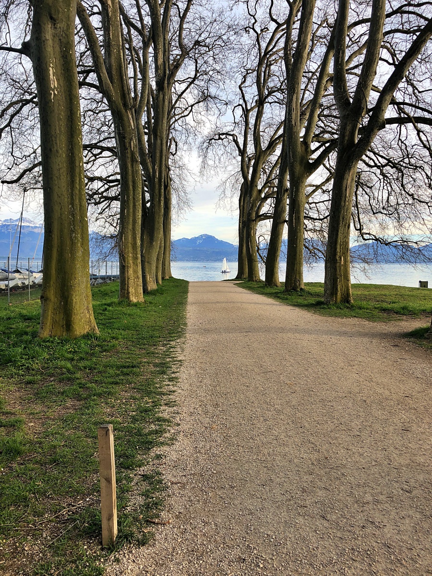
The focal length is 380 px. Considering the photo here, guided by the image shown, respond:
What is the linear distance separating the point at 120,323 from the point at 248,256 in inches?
745

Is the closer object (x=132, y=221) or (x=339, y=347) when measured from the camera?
(x=339, y=347)

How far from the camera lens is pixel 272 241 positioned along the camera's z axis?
66.8 ft

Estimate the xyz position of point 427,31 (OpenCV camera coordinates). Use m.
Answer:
(5.12, -6.18, 9.06)

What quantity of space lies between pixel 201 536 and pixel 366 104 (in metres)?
11.8

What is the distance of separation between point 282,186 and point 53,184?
14761mm

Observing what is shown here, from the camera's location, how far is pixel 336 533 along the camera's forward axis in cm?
225

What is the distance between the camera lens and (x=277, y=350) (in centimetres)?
671

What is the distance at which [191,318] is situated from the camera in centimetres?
1042

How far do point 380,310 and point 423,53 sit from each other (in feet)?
23.9

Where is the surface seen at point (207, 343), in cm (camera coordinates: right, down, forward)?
(-16, 109, 737)

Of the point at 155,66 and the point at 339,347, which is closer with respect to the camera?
the point at 339,347

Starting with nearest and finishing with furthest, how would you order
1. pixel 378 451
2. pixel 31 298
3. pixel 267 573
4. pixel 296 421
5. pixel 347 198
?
pixel 267 573, pixel 378 451, pixel 296 421, pixel 347 198, pixel 31 298

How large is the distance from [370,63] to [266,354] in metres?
8.94

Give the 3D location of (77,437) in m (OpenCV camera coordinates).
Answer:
(-1.26, 1.36, 3.41)

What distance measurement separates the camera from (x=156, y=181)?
16391 millimetres

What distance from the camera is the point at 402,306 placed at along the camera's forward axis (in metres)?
11.5

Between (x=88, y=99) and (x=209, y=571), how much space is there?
674 inches

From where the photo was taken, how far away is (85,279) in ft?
23.1

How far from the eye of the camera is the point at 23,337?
668 centimetres

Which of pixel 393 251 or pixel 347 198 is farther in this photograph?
pixel 393 251

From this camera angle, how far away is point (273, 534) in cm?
226

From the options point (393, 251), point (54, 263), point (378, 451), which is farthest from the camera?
point (393, 251)
